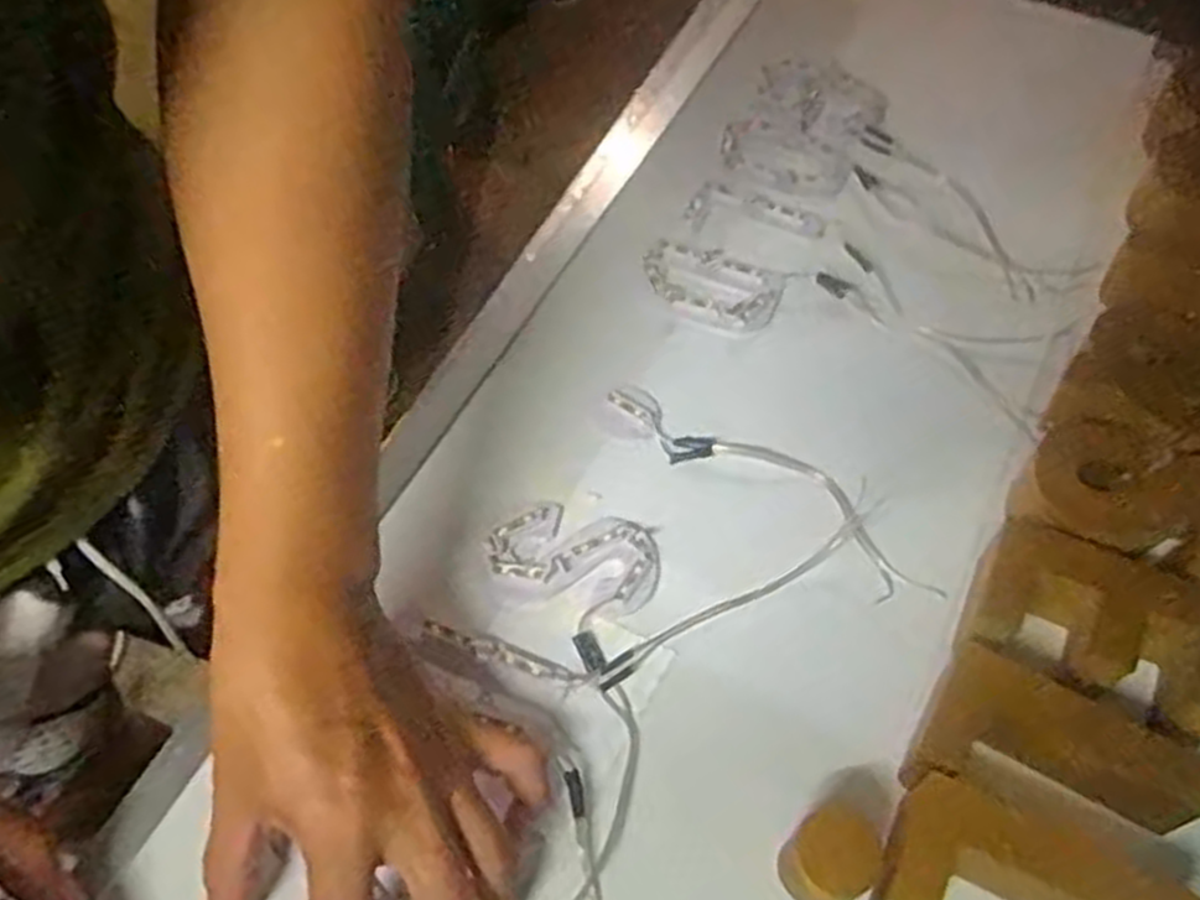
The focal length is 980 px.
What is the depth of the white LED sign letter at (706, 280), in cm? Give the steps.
Edge pixels: (643, 258), (778, 307)
True size ≈ 8.2 cm
Size in pixels = √((778 − 643)² + (307 − 258)²) = 144 px
Distance from the camera = focal length × true size / size in pixels = 980 × 8.2 / 144 = 55.8 cm
